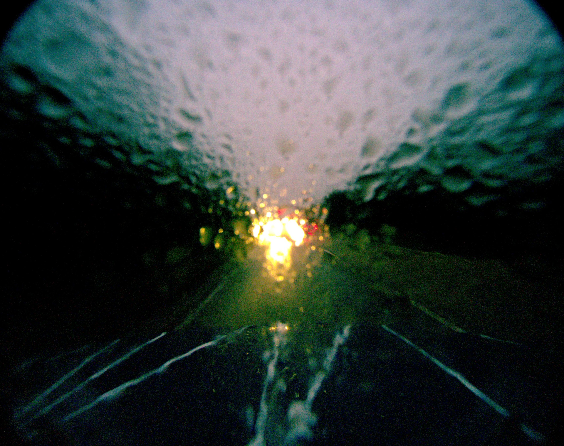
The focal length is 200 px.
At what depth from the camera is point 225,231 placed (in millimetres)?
24694

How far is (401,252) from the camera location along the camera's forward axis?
378 inches

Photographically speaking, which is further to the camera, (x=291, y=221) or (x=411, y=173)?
(x=291, y=221)

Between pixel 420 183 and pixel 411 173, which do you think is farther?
pixel 411 173

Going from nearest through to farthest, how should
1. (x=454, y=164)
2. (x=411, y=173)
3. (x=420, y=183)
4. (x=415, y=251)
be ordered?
(x=415, y=251) < (x=454, y=164) < (x=420, y=183) < (x=411, y=173)

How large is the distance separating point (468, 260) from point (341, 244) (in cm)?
744

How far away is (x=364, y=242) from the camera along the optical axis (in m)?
14.3

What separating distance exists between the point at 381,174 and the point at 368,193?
561 cm

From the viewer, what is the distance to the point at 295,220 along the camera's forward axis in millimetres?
57008

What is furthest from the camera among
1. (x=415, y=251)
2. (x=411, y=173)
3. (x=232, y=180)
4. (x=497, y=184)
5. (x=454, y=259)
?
(x=232, y=180)

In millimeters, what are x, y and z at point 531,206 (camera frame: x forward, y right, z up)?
(9303, 11689, 876)

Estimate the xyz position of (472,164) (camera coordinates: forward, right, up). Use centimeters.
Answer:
(1743, 1666, 529)

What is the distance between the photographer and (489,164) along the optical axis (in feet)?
52.3

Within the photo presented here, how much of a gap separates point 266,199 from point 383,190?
2354 centimetres

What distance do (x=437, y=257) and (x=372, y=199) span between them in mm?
18112

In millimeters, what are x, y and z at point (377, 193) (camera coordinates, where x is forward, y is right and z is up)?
(25157, 12034, 4021)

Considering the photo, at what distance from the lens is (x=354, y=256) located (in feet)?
30.0

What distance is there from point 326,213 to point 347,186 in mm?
14390

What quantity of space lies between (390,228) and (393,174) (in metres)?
5.77

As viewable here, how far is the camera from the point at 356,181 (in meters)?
34.4

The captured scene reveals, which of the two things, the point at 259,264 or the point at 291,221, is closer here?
the point at 259,264

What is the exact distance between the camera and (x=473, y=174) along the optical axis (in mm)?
15023

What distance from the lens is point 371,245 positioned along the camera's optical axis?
1239cm
